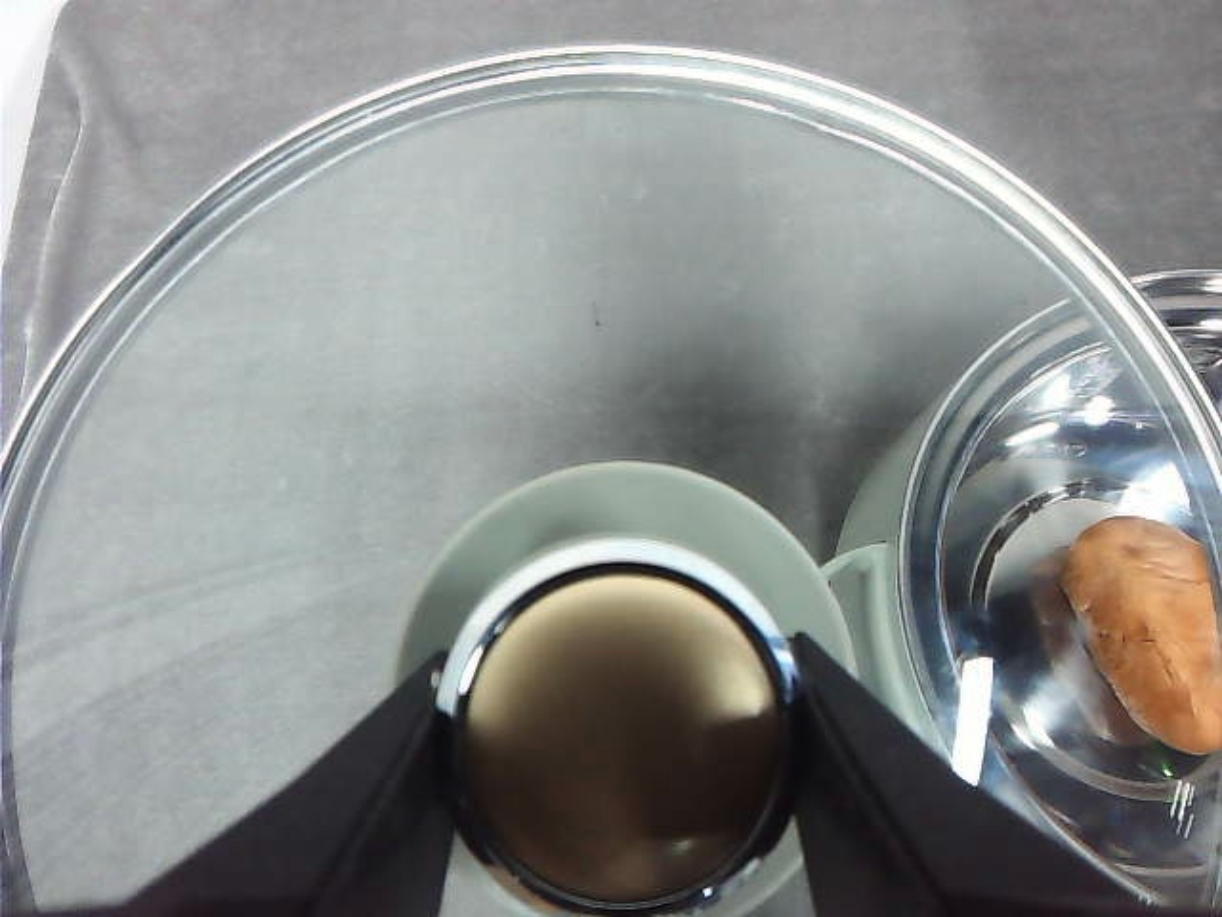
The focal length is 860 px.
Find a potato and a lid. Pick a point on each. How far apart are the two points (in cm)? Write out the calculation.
Potato: pixel (1135, 581), depth: about 33.3 cm
Lid: pixel (524, 266), depth: about 50.8 cm
Difference across the image: about 30.1 cm
Depth difference = 50.8 - 33.3 = 17.5 cm
Total distance = sqrt(difference across the image^2 + depth difference^2) = sqrt(30.1^2 + 17.5^2) = 34.8 cm
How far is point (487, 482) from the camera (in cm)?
46.5
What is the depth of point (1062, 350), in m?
0.330
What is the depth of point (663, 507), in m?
0.131
